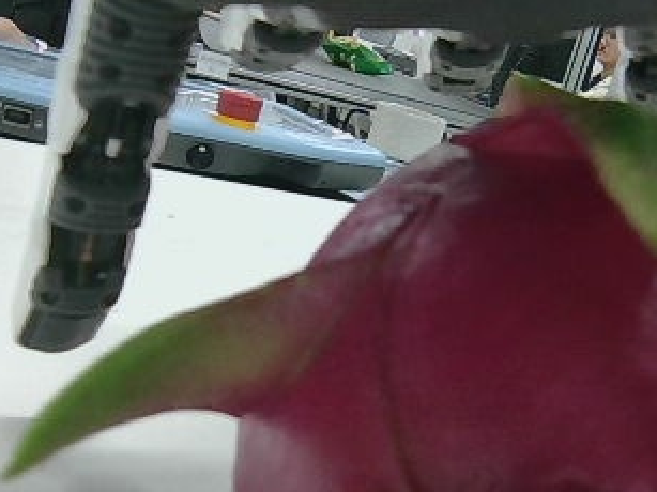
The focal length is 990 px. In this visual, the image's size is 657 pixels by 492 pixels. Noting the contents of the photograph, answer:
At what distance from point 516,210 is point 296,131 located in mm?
570

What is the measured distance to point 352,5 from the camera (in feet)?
0.33

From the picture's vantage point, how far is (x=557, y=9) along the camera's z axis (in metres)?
0.10

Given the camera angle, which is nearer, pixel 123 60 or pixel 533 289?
pixel 533 289

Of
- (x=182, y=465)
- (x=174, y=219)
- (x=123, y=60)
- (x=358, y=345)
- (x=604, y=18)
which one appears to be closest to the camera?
(x=604, y=18)

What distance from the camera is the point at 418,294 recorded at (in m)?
0.12

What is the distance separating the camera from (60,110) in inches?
6.19

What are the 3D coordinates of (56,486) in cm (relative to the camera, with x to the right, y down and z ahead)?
(-5.8, 5.1, 21.2)

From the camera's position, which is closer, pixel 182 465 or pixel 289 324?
pixel 289 324

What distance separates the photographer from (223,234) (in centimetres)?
44.8

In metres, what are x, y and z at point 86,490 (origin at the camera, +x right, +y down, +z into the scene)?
(-0.052, 0.053, 0.214)

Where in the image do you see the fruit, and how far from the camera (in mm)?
[578, 443], 102 mm

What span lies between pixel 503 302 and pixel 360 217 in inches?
1.20

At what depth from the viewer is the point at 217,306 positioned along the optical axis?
123mm

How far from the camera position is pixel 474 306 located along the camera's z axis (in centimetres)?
11.2

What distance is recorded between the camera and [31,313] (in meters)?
0.19

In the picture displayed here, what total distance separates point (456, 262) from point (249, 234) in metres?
0.35

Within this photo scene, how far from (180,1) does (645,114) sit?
5.8cm
